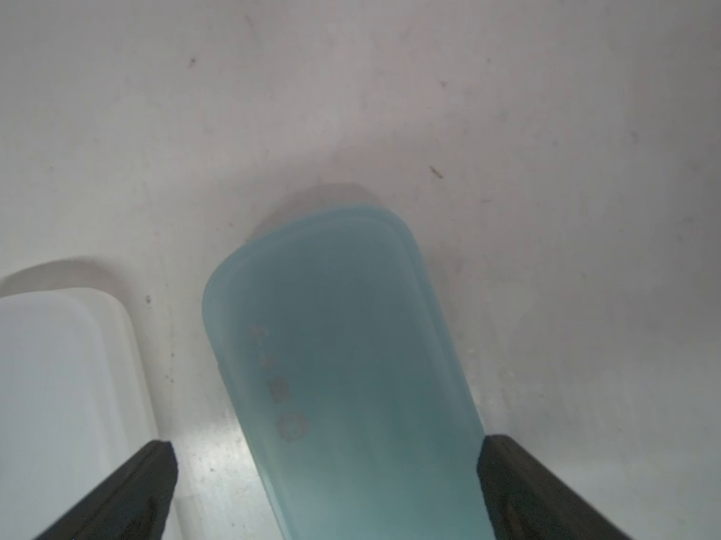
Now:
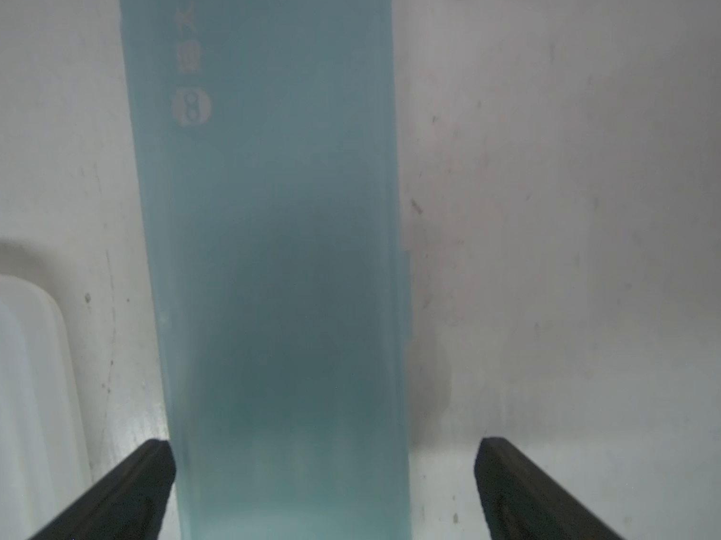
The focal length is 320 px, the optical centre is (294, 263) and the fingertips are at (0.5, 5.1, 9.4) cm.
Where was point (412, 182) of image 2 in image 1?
[429, 148]
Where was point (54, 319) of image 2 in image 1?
[123, 320]
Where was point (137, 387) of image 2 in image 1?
[194, 376]
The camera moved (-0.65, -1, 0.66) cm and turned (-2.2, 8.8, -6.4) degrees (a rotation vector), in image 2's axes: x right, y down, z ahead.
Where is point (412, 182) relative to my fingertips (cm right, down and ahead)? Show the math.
Match in image 1: (429, 148)
Lens distortion: small, but non-square pixels can throw off triangulation
Depth by eye ≈ 10.5 cm
Right of the camera ≈ 3.9 cm
Down from the camera ≈ -2.5 cm
Offset = (right, down, depth) - fingertips = (3.9, -2.5, 10.5) - (0.5, 5.1, 9.4) = (3.4, -7.6, 1.1) cm
Is that point where the fingertips would close? no
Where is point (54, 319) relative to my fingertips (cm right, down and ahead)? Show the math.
Match in image 1: (123, 320)
Lens distortion: small
Without the rotation = (123, 320) rotated by (2.2, -8.8, 6.4) degrees = (49, 288)
Shift in y = 288 - 319 = -31 px
Pixels from centre = 288 - 263 = 25 px
Depth = (focal length * move down - pixels from centre * move ahead) / shift = (320 * (-1) - 25 * 0.66) / (-31) = (-320 - 16.5) / (-31) = -336.5 / (-31) = 10.9 cm
Right of the camera = (x - centre x) * depth / focal length = (54 - 294) * 10.9 / 320 = -8.2 cm
Down from the camera = (y - centre y) * depth / focal length = (319 - 263) * 10.9 / 320 = 1.9 cm
Offset = (right, down, depth) - fingertips = (-8.2, 1.9, 10.9) - (0.5, 5.1, 9.4) = (-8.7, -3.2, 1.5) cm
Is that point where the fingertips would close? no
